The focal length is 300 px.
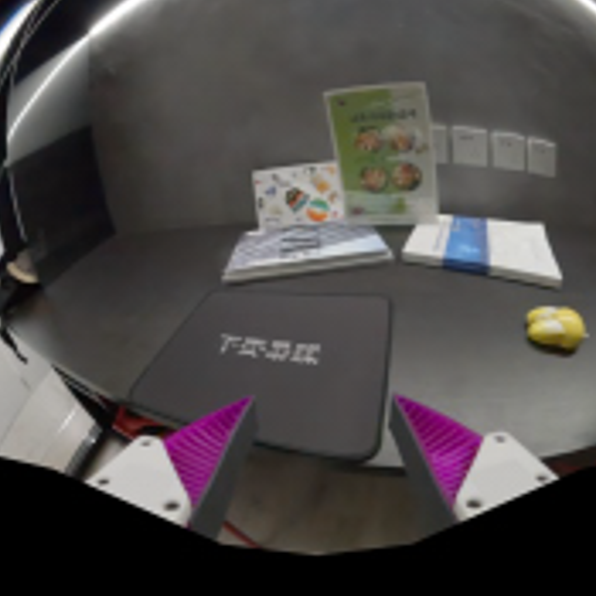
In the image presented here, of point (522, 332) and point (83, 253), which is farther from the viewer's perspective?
point (83, 253)

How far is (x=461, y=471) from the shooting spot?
0.076 meters

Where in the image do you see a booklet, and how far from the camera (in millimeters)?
(304,246), 585 millimeters

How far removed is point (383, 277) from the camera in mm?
471

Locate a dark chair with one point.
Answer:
(39, 212)

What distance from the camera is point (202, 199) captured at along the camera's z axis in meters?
0.822

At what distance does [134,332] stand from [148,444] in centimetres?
39.3

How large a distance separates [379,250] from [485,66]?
530 millimetres

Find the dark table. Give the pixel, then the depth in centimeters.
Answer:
[481, 366], 28.1 centimeters

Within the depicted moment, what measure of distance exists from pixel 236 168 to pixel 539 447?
845 mm

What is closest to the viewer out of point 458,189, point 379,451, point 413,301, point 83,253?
point 379,451

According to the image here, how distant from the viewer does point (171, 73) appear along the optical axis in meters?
0.618

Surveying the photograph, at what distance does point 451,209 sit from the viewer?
2.071 feet

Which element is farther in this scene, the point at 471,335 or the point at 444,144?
the point at 444,144

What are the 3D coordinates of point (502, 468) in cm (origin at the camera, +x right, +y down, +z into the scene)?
(6.5, 5.7, 6.7)

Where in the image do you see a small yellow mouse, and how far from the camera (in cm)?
[553,328], 25.9 cm

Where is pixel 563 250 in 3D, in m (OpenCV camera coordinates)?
(0.595, -0.100, 0.458)

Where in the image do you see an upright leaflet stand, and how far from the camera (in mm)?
[376,151], 553 mm

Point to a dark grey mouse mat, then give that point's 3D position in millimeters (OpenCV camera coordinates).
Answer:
(270,372), at (-31, 84, 327)

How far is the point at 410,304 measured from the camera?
399 millimetres

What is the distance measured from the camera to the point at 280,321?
404 millimetres

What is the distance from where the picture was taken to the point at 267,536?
90.0 centimetres

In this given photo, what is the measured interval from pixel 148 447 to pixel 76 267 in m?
0.975
